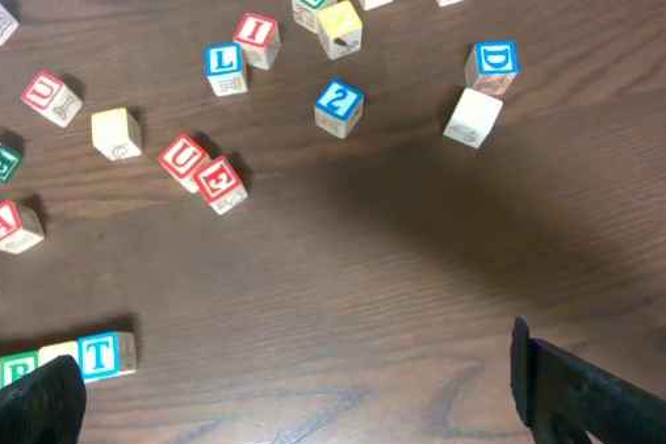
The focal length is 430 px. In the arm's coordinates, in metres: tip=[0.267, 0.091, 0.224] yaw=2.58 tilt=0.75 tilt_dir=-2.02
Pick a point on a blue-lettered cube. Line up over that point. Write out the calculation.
Blue-lettered cube: pixel (493, 67)
Where the gripper would land: (324, 378)
Error right in the picture ≈ 0.137 m
Error up in the picture ≈ 0.234 m
Picture right, in the arm's axes = (cos(yaw), sin(yaw)) = (cos(2.58), sin(2.58)) = (-0.846, 0.533)
Picture up, in the arm's axes = (-sin(yaw), cos(yaw)) = (-0.533, -0.846)
Move = error right × picture right + error up × picture up = 0.137 × (-0.846, 0.533) + 0.234 × (-0.533, -0.846) = (-0.241, -0.125) m
New position = tip + move = (0.267, 0.091) + (-0.241, -0.125) = (0.026, -0.034) m
Length of the move = √((-0.241)² + (-0.125)²) = 0.271 m
Lined up to begin with (within 0.02 m)? 0.271 ≥ 0.02, so no
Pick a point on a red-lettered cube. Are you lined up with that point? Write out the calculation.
Red-lettered cube: pixel (218, 181)
Where the gripper would land: (324, 378)
Error right in the picture ≈ -0.077 m
Error up in the picture ≈ 0.144 m
Picture right, in the arm's axes = (cos(yaw), sin(yaw)) = (cos(2.58), sin(2.58)) = (-0.846, 0.533)
Picture up, in the arm's axes = (-sin(yaw), cos(yaw)) = (-0.533, -0.846)
Move = error right × picture right + error up × picture up = -0.077 × (-0.846, 0.533) + 0.144 × (-0.533, -0.846) = (-0.012, -0.163) m
New position = tip + move = (0.267, 0.091) + (-0.012, -0.163) = (0.255, -0.072) m
Length of the move = √((-0.012)² + (-0.163)²) = 0.163 m
Lined up (within 0.02 m)? 0.163 ≥ 0.02, so no
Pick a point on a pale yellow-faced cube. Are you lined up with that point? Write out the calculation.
Pale yellow-faced cube: pixel (116, 130)
Where the gripper would land: (324, 378)
Error right in the picture ≈ -0.167 m
Error up in the picture ≈ 0.192 m
Picture right, in the arm's axes = (cos(yaw), sin(yaw)) = (cos(2.58), sin(2.58)) = (-0.846, 0.533)
Picture up, in the arm's axes = (-sin(yaw), cos(yaw)) = (-0.533, -0.846)
Move = error right × picture right + error up × picture up = -0.167 × (-0.846, 0.533) + 0.192 × (-0.533, -0.846) = (0.039, -0.251) m
New position = tip + move = (0.267, 0.091) + (0.039, -0.251) = (0.306, -0.160) m
Length of the move = √(0.039² + (-0.251)²) = 0.254 m
Lined up (within 0.02 m)? 0.254 ≥ 0.02, so no
